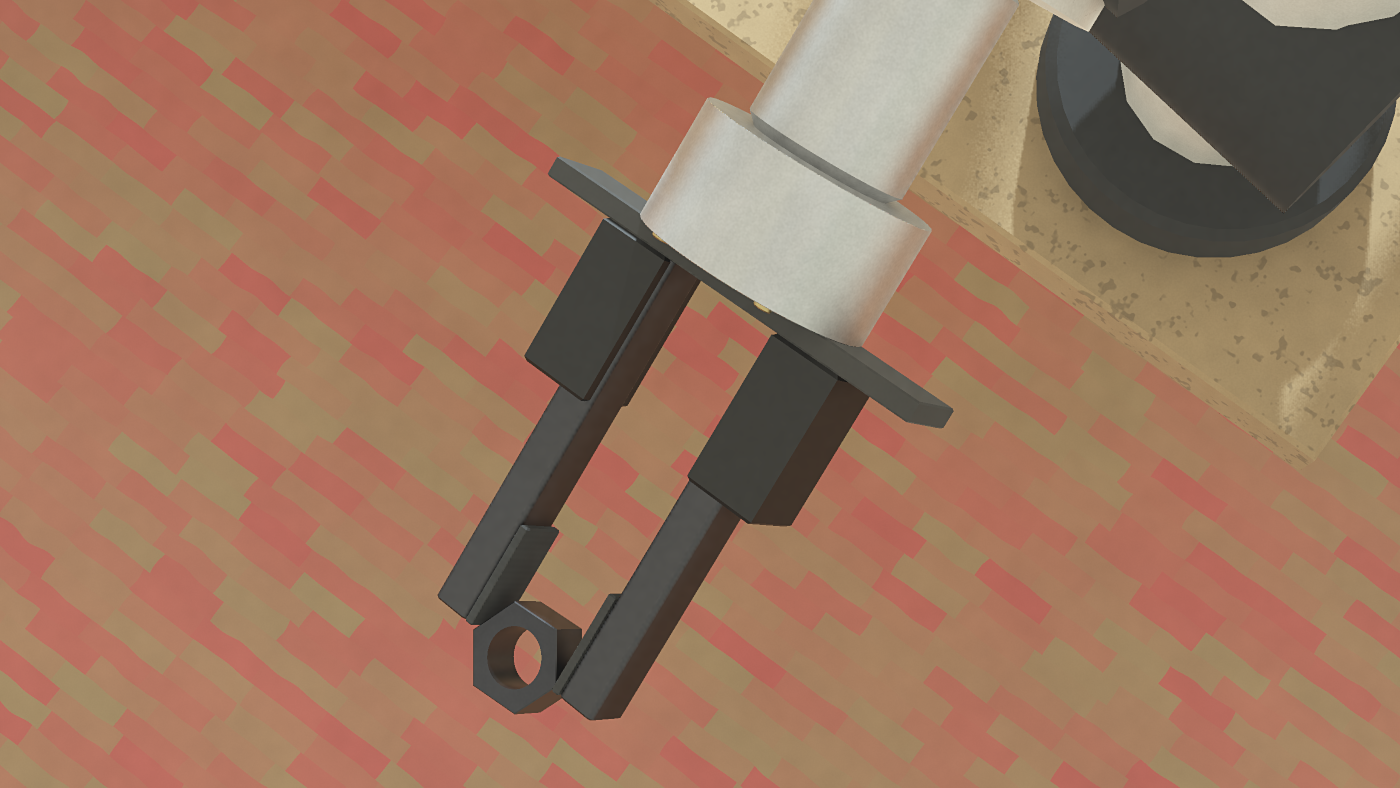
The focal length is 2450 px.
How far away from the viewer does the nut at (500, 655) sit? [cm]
The nut at (500, 655) is at a depth of 65.3 centimetres.

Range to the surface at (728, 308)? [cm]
In camera coordinates, the surface at (728, 308) has a depth of 177.0 centimetres.

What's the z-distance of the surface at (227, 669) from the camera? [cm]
The photo places the surface at (227, 669) at a depth of 172.4 centimetres.

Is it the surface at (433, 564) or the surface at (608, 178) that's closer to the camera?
Of the two, the surface at (433, 564) and the surface at (608, 178), the one nearest the camera is the surface at (608, 178).

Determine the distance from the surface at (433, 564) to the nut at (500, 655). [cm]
The direct distance between the surface at (433, 564) and the nut at (500, 655) works out to 109.4 centimetres.

